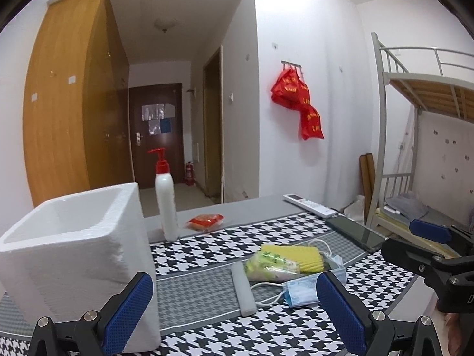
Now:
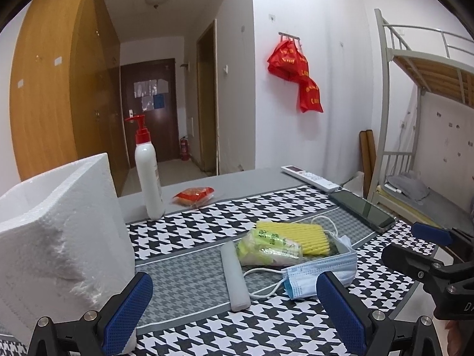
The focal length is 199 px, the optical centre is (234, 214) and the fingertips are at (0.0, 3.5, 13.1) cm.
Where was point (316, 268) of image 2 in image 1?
[311, 282]
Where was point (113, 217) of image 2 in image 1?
[143, 238]
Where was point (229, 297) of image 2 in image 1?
[239, 305]
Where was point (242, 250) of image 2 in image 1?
[249, 267]
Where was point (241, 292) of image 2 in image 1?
[249, 301]
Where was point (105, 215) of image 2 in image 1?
[138, 236]
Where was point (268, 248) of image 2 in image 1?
[271, 266]
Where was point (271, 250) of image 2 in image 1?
[274, 268]
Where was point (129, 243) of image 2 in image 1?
[152, 261]
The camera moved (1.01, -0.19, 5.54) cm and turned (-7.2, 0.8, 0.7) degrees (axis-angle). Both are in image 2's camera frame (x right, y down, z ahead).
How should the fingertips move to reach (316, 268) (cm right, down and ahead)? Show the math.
Same point in image 1: (311, 282)
Lens distortion: too large to triangulate
Depth by eye ≈ 22.0 cm
Right of the camera ≈ 9.9 cm
Down from the camera ≈ 6.5 cm
Offset = (right, down, depth) - fingertips = (9.9, 6.5, 22.0) - (0.0, 3.5, 13.1) = (9.9, 3.0, 8.9) cm
Between the fingers? no
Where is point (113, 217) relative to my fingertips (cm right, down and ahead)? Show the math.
Same point in image 1: (143, 238)
Lens distortion: too large to triangulate
Depth by eye ≈ 20.2 cm
Right of the camera ≈ -14.1 cm
Down from the camera ≈ 0.3 cm
Offset = (right, down, depth) - fingertips = (-14.1, 0.3, 20.2) - (0.0, 3.5, 13.1) = (-14.1, -3.2, 7.1) cm
Between the fingers? no
